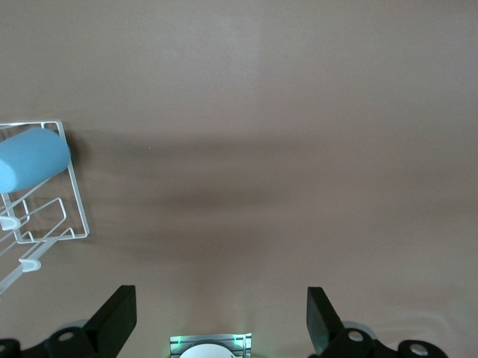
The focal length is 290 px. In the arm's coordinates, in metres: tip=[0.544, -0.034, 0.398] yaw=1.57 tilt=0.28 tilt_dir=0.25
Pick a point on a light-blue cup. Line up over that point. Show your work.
Light-blue cup: pixel (35, 154)
Spot straight below the gripper: (219, 140)
Error right in the image ~ -0.275 m
Error up in the image ~ 0.010 m (as if seen from straight overhead; perspective puts the point's pixel below the landing spot)
Image right, in the arm's axes = (cos(yaw), sin(yaw)) = (cos(1.57), sin(1.57)) = (0.001, 1.000)
Image up, in the arm's axes = (-sin(yaw), cos(yaw)) = (-1.000, 0.001)
Move = error right * image right + error up * image up = -0.275 * (0.001, 1.000) + 0.010 * (-1.000, 0.001) = (-0.010, -0.275) m
New position = tip + move = (0.544, -0.034) + (-0.010, -0.275) = (0.534, -0.309) m
Length of the move = sqrt((-0.010)**2 + (-0.275)**2) = 0.275 m
Lined up before the move (within 0.02 m)? 0.275 >= 0.02, so no
